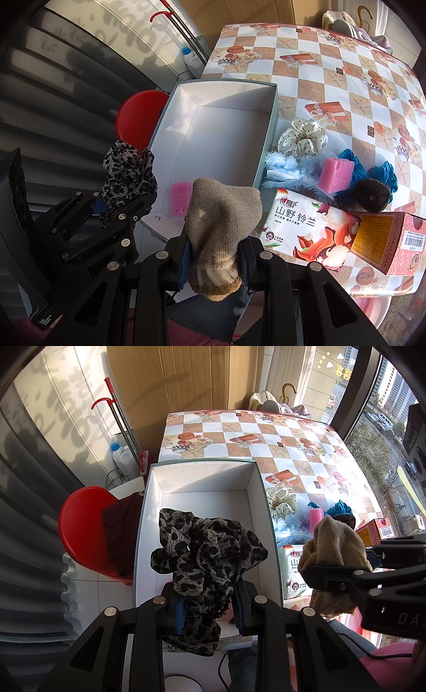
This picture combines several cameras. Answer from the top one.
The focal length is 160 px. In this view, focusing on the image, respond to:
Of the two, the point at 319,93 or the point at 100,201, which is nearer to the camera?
the point at 100,201

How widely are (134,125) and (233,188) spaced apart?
2.089 feet

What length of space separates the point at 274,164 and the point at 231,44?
419 mm

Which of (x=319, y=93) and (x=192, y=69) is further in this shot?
(x=192, y=69)

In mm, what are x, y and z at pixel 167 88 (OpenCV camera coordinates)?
(-386, -763, 1141)

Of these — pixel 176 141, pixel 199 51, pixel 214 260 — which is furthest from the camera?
pixel 199 51

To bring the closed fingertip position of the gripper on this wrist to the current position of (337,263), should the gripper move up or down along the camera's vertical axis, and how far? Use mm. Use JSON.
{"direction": "down", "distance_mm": 86}

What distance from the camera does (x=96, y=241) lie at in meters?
0.093

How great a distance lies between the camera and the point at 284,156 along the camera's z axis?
0.803ft

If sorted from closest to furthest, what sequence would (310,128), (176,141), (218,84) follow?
(310,128) < (218,84) < (176,141)

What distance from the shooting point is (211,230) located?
0.090 m

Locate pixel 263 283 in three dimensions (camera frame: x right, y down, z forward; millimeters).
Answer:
(22, 47, 63)

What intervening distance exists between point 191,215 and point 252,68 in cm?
41.3

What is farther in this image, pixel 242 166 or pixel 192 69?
pixel 192 69

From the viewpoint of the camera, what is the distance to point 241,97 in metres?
0.289

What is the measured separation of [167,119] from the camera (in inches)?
11.95

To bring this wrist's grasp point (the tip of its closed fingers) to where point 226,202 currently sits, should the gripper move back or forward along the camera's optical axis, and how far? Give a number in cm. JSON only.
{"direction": "back", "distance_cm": 4.1}

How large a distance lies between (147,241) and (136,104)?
0.934m

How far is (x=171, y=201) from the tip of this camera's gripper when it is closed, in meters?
0.228

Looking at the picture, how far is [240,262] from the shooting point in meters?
0.082

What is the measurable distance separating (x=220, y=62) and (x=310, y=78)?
9.90 inches

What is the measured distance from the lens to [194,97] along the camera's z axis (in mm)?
339

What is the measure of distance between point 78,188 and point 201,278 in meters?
1.117

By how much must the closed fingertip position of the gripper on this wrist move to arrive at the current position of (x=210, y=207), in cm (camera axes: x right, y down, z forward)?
(-0.4, -2.2, -3.8)

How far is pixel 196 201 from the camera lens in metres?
0.093

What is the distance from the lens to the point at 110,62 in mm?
694

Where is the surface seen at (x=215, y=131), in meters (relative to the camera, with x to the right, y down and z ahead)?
(0.003, -0.112, 0.349)
